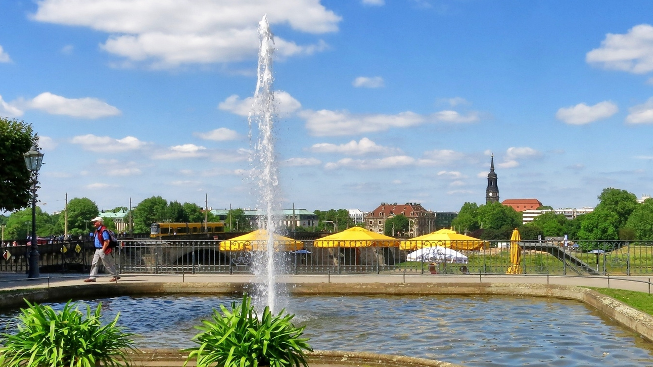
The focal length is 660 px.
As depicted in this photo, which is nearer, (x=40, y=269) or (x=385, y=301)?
(x=385, y=301)

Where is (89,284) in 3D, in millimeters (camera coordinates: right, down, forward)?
(-7783, 3347, 22393)

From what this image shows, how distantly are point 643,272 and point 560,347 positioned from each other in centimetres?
1742

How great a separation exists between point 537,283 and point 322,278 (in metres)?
7.82

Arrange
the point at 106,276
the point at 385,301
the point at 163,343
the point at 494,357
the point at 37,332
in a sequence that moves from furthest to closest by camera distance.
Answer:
1. the point at 106,276
2. the point at 385,301
3. the point at 163,343
4. the point at 494,357
5. the point at 37,332

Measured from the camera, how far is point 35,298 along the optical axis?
19954 millimetres

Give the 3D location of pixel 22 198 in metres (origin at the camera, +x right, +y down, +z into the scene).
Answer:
(-12.96, 0.68, 29.52)

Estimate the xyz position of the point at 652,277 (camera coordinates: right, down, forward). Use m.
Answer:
(12.38, 3.57, 23.96)

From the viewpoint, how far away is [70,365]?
268 inches

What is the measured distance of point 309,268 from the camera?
30511 mm

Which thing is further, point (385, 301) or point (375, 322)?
point (385, 301)

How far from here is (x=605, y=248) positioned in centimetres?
2401

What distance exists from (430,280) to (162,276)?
10498mm

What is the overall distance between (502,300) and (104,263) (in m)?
13.7

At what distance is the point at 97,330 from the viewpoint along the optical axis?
23.3 ft

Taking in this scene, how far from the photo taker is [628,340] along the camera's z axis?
12.4 m

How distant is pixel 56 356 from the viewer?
22.0ft

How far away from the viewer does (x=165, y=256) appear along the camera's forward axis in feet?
118

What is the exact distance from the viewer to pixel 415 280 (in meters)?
23.7

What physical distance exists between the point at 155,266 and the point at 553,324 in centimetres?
1846

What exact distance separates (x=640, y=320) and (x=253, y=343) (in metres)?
9.64

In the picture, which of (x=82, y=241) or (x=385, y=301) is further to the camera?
(x=82, y=241)

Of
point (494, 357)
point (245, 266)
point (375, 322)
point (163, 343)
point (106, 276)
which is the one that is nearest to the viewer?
point (494, 357)
